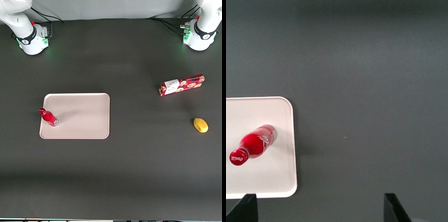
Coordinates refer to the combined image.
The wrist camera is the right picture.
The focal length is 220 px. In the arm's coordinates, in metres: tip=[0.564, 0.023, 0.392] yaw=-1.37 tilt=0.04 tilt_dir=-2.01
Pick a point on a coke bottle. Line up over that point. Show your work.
Coke bottle: pixel (251, 147)
Going straight down, the gripper lands at: (323, 120)
Offset right in the picture: about -0.138 m
Offset up in the picture: about -0.030 m
Picture right, in the arm's axes = (cos(yaw), sin(yaw)) = (cos(-1.37), sin(-1.37)) = (0.199, -0.980)
Picture up, in the arm's axes = (-sin(yaw), cos(yaw)) = (0.980, 0.199)
Move = offset right * picture right + offset up * picture up = -0.138 * (0.199, -0.980) + (-0.030) * (0.980, 0.199) = (-0.057, 0.129) m
Goal = tip + move = (0.564, 0.023) + (-0.057, 0.129) = (0.507, 0.152) m
Length of the move = sqrt((-0.057)^2 + 0.129^2) = 0.141 m
Already lined up (within 0.02 m)? 0.141 >= 0.02, so no
